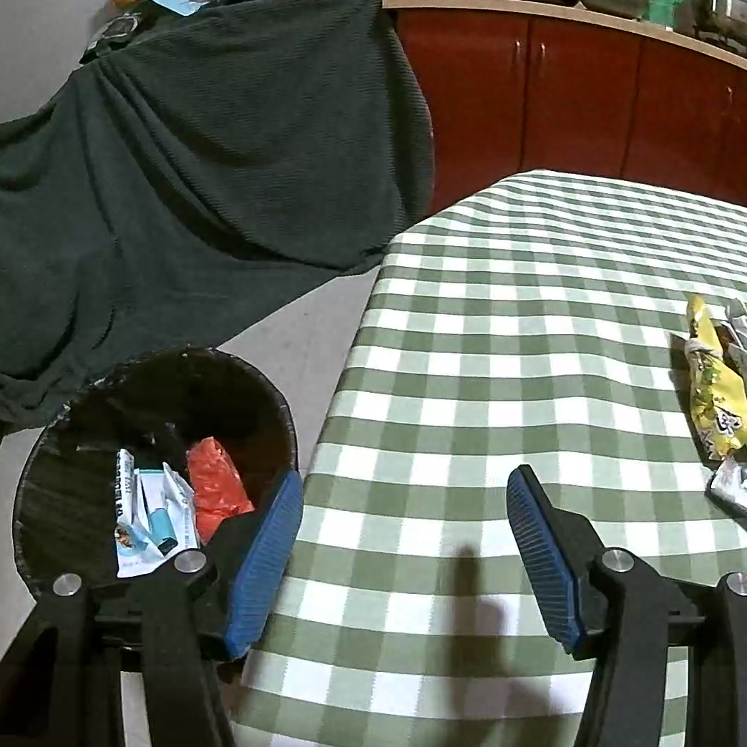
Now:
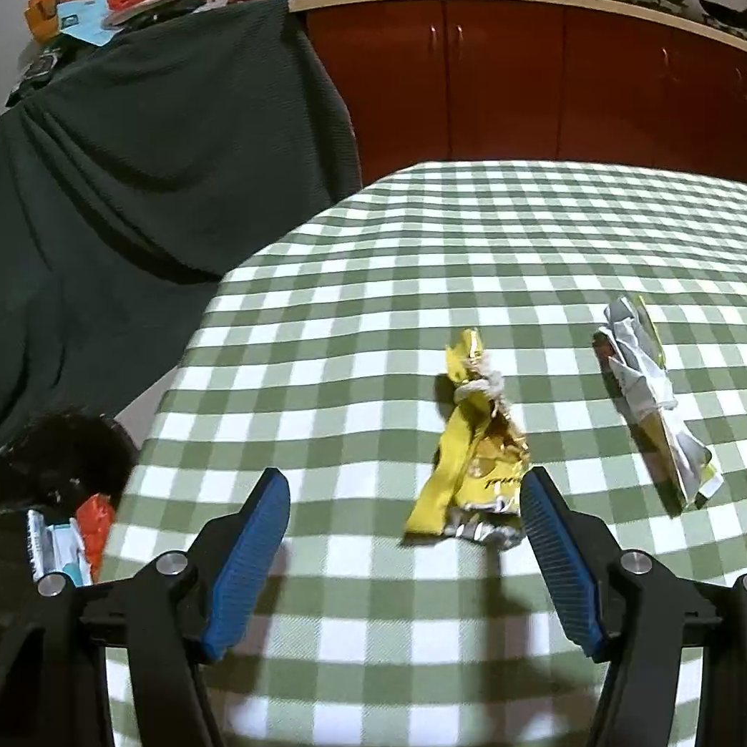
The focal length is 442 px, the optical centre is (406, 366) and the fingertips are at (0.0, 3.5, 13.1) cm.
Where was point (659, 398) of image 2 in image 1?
out of view
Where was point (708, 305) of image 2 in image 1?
out of view
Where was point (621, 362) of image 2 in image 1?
[739, 347]
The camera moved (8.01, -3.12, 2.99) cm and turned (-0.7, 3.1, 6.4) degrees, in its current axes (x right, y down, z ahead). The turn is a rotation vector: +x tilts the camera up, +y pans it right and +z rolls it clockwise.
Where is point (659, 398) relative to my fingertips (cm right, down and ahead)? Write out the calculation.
Same point in image 1: out of view, so can't triangulate
Depth ≈ 15.2 cm
Right of the camera ≈ 9.9 cm
Down from the camera ≈ 1.2 cm
From the fingertips = (right, down, depth) - fingertips = (9.9, 1.2, 15.2) - (0.0, 3.5, 13.1) = (9.9, -2.3, 2.1) cm
Between the fingers? no
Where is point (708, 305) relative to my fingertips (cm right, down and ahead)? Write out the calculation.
Same point in image 1: out of view, so can't triangulate
Depth ≈ 20.8 cm
Right of the camera ≈ 17.3 cm
Down from the camera ≈ -3.5 cm
From the fingertips = (right, down, depth) - fingertips = (17.3, -3.5, 20.8) - (0.0, 3.5, 13.1) = (17.3, -7.0, 7.7) cm
Between the fingers? no
